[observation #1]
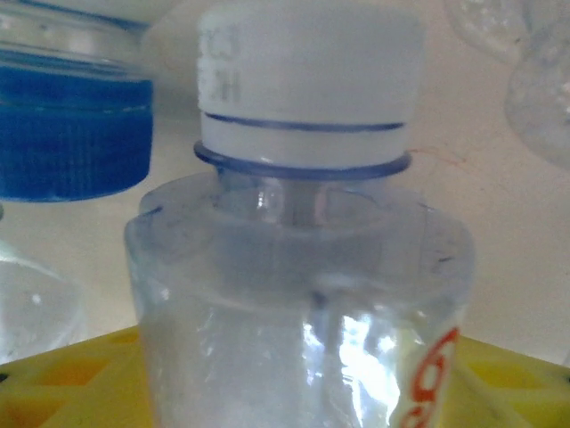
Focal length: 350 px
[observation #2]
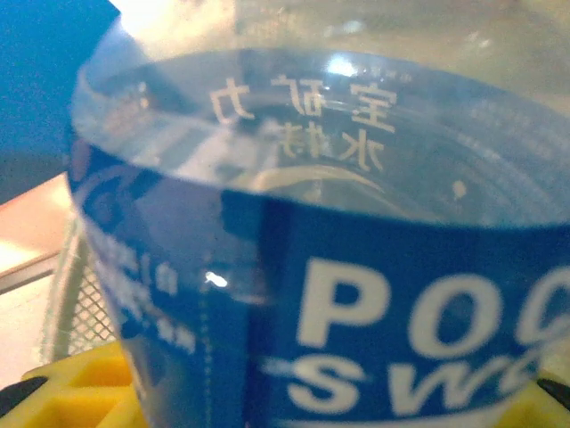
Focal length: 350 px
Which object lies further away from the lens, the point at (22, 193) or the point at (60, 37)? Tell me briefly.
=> The point at (22, 193), I'd say.
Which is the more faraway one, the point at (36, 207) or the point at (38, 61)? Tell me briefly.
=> Probably the point at (36, 207).
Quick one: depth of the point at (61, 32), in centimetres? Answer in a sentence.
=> I'd estimate 23.5 cm.
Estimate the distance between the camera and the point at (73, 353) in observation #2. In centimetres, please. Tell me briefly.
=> Approximately 11.1 cm.
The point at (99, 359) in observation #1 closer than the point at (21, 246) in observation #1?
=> Yep.
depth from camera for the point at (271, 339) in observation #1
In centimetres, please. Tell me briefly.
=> Depth: 6.1 cm.
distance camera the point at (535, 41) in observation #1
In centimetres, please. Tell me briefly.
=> Approximately 7.1 cm.
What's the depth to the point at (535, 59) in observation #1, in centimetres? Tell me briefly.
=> About 7.2 cm from the camera.
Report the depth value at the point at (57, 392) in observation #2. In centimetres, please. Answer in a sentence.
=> I'd estimate 5.9 cm.
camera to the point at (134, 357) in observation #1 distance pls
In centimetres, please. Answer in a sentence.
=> It's roughly 7.3 cm from the lens.
